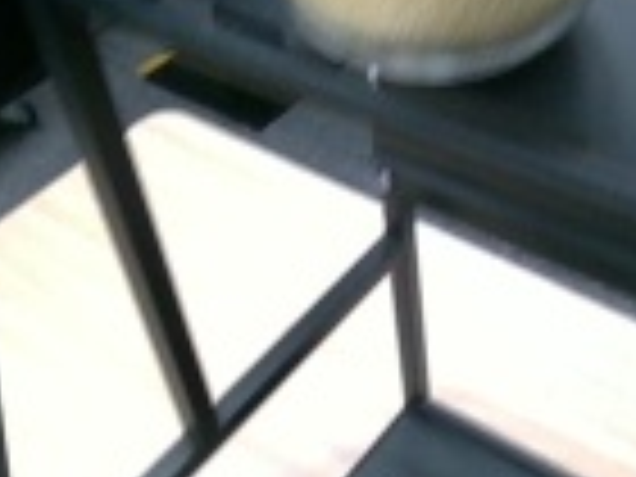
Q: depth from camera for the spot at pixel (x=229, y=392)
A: 36.3 centimetres
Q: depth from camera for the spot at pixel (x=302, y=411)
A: 51.7 centimetres
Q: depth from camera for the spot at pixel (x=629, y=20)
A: 21.0 centimetres
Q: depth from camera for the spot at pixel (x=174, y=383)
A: 33.0 centimetres
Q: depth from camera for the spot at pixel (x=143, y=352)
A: 56.2 centimetres
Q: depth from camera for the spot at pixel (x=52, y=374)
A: 55.8 centimetres
